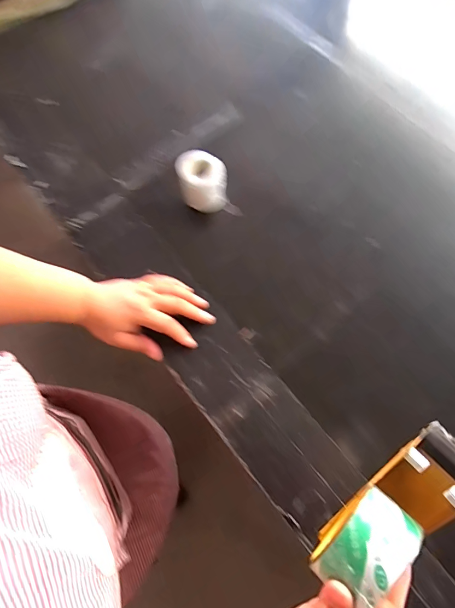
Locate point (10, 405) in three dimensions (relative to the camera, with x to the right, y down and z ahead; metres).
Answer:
(-0.162, 0.076, 0.256)

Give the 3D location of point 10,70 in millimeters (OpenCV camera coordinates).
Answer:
(-490, -527, 772)

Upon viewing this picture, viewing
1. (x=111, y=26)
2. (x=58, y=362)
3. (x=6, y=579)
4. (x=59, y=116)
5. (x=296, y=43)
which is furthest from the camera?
(x=58, y=362)

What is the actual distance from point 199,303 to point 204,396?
12.6 cm

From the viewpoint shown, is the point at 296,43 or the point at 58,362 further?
the point at 58,362

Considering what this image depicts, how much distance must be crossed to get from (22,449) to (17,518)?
0.047m

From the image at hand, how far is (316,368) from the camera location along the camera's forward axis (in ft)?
1.483

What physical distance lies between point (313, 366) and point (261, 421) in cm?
9.8

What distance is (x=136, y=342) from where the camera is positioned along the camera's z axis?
452 mm

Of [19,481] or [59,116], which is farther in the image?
[59,116]

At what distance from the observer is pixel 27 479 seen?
0.251 m

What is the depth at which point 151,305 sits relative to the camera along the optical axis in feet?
1.462

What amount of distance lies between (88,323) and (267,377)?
0.240 metres

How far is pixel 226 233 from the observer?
1.796 ft

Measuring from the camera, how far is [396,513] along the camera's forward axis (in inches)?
10.82

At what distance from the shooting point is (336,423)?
434 millimetres

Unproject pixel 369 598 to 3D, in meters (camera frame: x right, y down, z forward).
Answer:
(0.102, 0.211, 0.245)

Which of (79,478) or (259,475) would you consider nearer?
(79,478)

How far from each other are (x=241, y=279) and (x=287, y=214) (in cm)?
12.4

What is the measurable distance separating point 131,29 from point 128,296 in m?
0.726

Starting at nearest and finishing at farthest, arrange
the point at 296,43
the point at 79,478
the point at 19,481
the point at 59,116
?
the point at 19,481 → the point at 79,478 → the point at 296,43 → the point at 59,116

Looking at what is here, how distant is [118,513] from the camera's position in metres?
0.446

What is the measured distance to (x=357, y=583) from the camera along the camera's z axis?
9.84 inches
